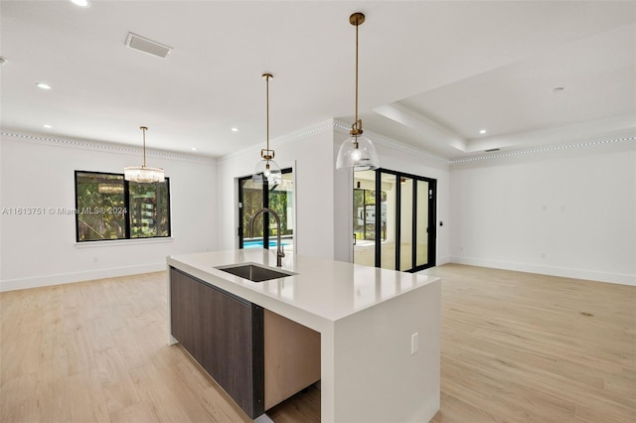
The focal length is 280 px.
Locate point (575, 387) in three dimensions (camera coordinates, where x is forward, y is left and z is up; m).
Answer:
(2.14, -1.95, -1.33)

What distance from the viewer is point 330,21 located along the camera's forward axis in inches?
79.9

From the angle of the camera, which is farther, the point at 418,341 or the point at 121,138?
the point at 121,138

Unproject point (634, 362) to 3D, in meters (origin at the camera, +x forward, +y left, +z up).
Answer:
(2.47, -2.76, -1.32)

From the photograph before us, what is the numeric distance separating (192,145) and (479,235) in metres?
6.73

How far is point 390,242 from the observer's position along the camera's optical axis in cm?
543

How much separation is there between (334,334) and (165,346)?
2.43 meters

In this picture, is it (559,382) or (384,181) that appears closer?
(559,382)

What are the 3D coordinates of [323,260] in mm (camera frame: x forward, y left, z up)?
(2605, -50, -452)

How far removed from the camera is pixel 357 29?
6.88ft

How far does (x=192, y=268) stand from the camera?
7.74 ft

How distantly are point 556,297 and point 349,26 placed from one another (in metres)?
4.86

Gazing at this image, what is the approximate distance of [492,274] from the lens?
5.83 meters

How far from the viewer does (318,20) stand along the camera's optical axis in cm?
202

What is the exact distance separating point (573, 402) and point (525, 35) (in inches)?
107

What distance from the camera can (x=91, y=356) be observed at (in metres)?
2.63

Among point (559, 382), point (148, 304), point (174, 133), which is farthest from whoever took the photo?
point (174, 133)

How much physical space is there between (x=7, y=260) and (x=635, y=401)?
7830 mm

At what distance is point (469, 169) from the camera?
22.6 ft

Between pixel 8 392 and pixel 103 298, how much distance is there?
2.43m

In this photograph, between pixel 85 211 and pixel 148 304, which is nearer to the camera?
pixel 148 304

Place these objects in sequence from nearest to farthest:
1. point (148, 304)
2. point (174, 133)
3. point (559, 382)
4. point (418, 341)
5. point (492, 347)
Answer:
point (418, 341)
point (559, 382)
point (492, 347)
point (148, 304)
point (174, 133)

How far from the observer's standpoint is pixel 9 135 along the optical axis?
4.67m
